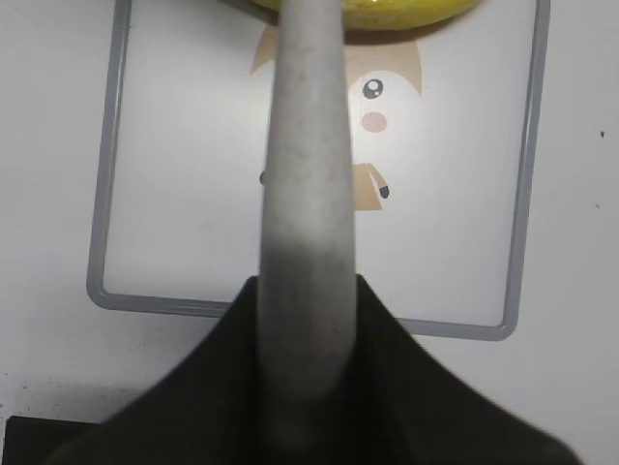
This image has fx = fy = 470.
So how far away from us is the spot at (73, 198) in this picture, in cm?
It's roughly 24.2 cm from the lens.
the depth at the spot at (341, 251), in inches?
Around 3.3 in.
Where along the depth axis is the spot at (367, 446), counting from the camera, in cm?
Its depth is about 8.2 cm.
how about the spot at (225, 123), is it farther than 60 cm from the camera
no
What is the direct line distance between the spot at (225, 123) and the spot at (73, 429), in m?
Around 0.173 m.
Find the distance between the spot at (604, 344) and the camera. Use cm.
25.9 cm, roughly.
